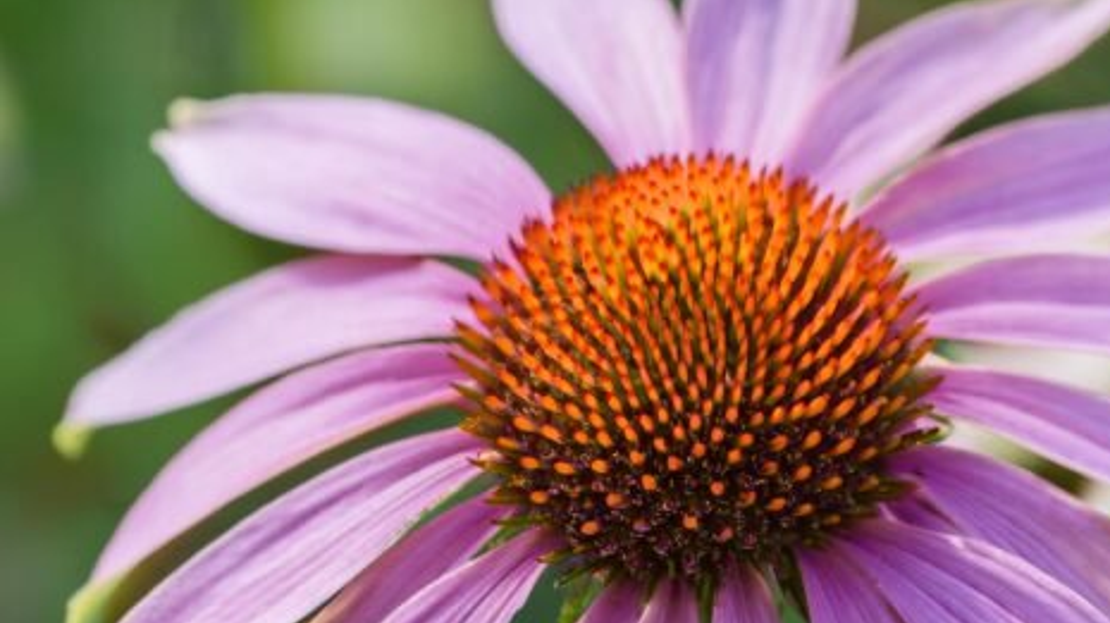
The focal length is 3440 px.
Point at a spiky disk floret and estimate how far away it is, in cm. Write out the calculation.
Position in the image: (693, 371)
Endpoints: (464, 395), (922, 342)
Apparent size = √((922 - 464)² + (395 - 342)²) = 461 px
Real size ≈ 3.4 cm
Distance from the camera = focal length · real size / apparent size = 3440 · 3.4 / 461 = 25.4 cm
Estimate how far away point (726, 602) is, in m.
0.239
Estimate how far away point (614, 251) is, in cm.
25.6
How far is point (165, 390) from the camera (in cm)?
26.2
